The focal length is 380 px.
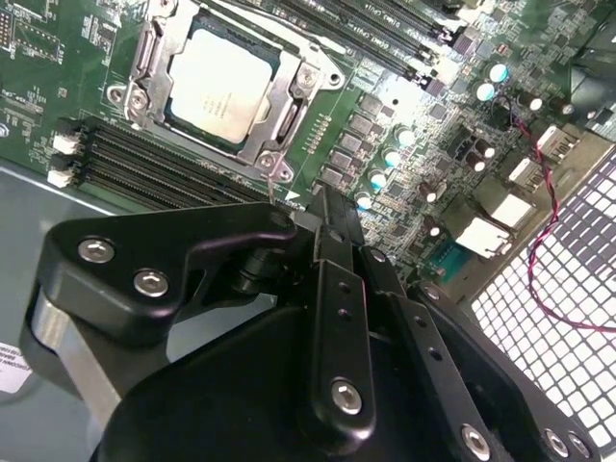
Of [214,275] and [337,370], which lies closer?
[337,370]

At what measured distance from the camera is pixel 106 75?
0.618 ft

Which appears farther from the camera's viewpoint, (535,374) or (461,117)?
(461,117)

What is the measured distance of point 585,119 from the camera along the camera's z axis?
0.579 feet

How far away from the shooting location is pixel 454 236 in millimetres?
199

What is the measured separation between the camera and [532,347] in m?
0.161

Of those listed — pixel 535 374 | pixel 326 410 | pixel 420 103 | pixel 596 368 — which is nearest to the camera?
pixel 326 410

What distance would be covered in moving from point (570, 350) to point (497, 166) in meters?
0.101

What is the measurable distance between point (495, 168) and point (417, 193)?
43mm

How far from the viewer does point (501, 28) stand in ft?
0.568

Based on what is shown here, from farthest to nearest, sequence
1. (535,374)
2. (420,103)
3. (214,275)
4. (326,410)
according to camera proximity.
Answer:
(420,103) > (535,374) > (214,275) > (326,410)

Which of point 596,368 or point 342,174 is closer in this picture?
point 596,368

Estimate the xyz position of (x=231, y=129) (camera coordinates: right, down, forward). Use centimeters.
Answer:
(-3.8, -5.0, 19.2)

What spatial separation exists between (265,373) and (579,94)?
202 mm

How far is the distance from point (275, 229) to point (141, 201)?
0.483 feet

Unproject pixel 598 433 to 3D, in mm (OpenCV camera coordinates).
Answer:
(97, 68, 126)

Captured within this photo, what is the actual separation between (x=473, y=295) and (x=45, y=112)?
0.816ft

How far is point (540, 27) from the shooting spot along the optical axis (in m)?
0.173

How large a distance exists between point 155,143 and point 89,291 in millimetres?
158

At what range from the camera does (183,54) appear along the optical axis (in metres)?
0.176

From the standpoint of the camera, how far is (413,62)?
0.581 ft

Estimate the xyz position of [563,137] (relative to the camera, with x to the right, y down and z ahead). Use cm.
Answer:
(12.3, -4.4, 18.1)

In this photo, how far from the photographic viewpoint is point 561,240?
16.9 centimetres
